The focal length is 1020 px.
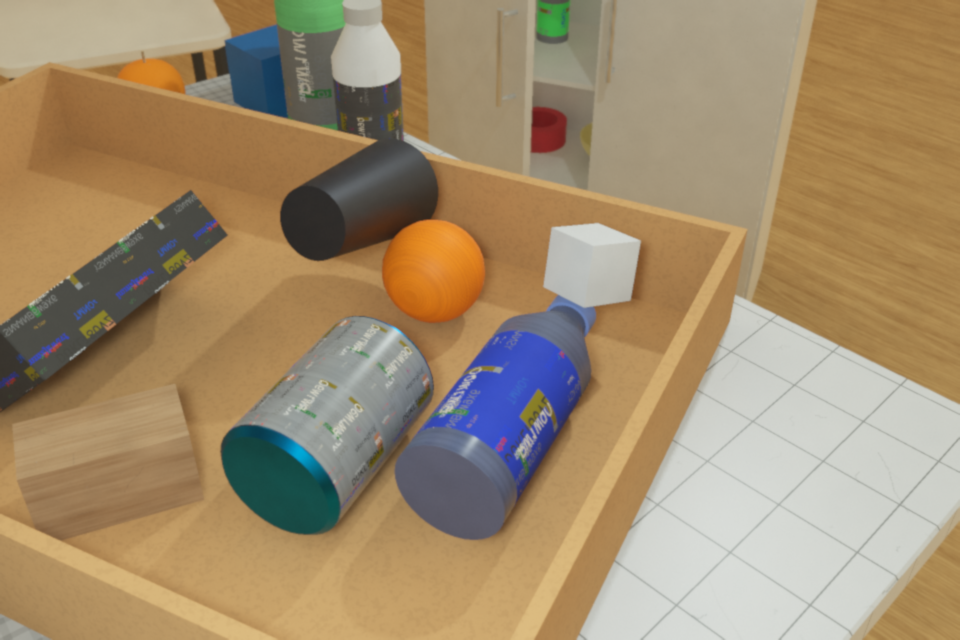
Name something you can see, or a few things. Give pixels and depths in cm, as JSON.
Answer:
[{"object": "can", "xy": [327, 425], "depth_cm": 52.0}, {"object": "block", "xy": [106, 463], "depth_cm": 53.0}]

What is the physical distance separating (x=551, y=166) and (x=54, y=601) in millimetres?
1655

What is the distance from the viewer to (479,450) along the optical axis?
516 mm

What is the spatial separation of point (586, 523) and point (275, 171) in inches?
17.98

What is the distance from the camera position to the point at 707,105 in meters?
1.710

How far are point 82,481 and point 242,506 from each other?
8.5cm

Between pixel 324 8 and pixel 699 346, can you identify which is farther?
pixel 324 8

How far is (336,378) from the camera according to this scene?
21.33 inches

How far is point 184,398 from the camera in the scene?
0.638 meters

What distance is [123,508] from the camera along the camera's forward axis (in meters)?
0.552

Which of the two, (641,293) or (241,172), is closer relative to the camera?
(641,293)

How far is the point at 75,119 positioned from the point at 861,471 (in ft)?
2.267

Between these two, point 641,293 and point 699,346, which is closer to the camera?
point 699,346

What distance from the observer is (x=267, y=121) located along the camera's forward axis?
0.785 meters

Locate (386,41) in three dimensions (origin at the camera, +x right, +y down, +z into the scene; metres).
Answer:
(-0.074, -0.219, 0.806)

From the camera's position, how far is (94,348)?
0.677 metres

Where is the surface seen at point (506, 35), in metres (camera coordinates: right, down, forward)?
(0.042, -0.450, 1.617)

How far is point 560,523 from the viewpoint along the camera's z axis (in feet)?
1.831
